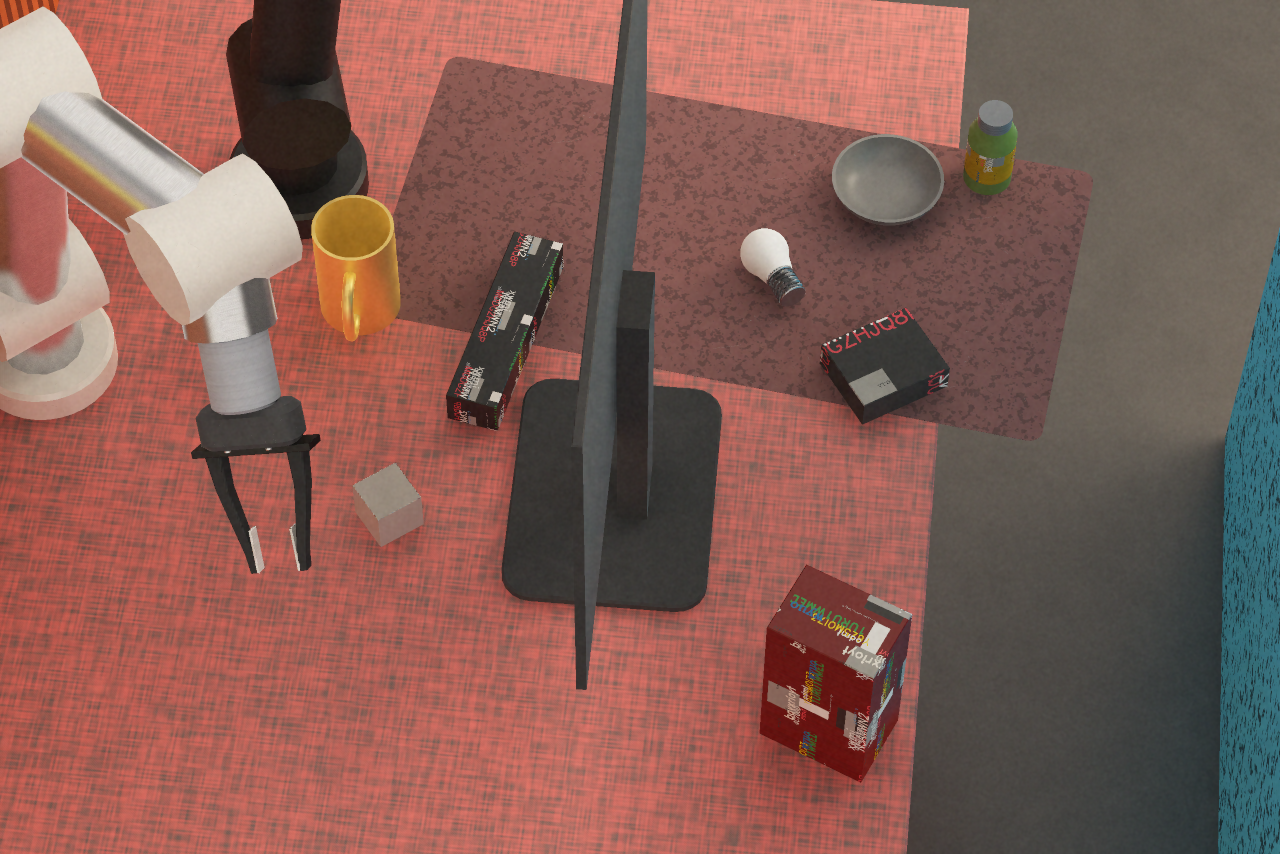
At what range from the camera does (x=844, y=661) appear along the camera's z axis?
2596 mm

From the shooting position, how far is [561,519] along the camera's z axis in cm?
285.2

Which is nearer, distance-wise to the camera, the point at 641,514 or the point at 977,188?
the point at 641,514

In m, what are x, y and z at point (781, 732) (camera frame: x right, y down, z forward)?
(0.113, 0.243, 2.729)

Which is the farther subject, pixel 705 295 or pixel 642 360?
pixel 705 295

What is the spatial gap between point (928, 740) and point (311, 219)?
3.033 ft

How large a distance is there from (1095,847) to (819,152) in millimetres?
816

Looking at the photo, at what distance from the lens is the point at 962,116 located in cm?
397.8

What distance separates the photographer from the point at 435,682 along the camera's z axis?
2.78m

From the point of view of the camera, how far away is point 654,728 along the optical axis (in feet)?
9.03

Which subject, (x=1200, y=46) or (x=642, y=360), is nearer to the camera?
(x=642, y=360)

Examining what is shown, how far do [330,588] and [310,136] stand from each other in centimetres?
39.5

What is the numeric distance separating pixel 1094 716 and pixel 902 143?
75.9 centimetres

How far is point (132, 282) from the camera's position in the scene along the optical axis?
3001 mm

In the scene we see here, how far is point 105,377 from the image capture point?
9.581 ft

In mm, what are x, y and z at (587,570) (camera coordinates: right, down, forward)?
(-38, 105, 2504)

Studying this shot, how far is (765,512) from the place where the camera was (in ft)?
9.41
